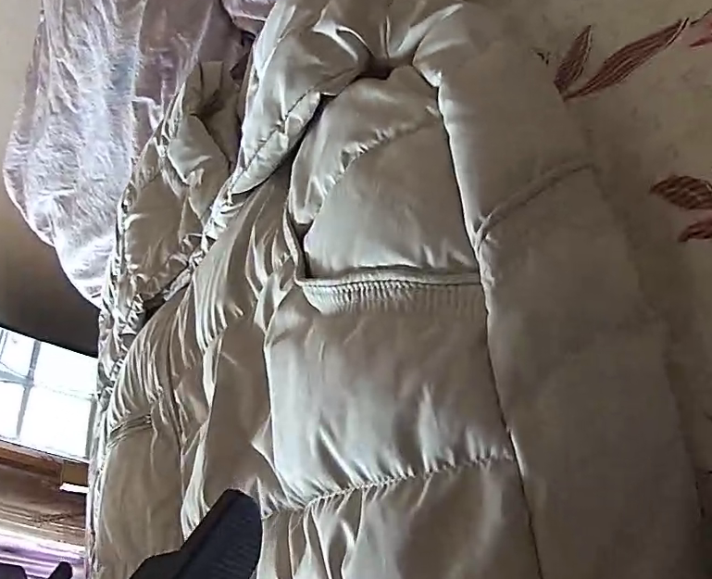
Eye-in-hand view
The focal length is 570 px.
pixel 528,521 range from camera	9 cm
closer to camera (pixel 126,37 vs pixel 81,341)	pixel 126,37
pixel 645,414 camera depth	10 cm
depth at pixel 293,447	14 cm
pixel 209,408 camera range	26 cm
estimated depth of pixel 150,295	41 cm
Distance (pixel 126,37, pixel 645,414)	65 cm
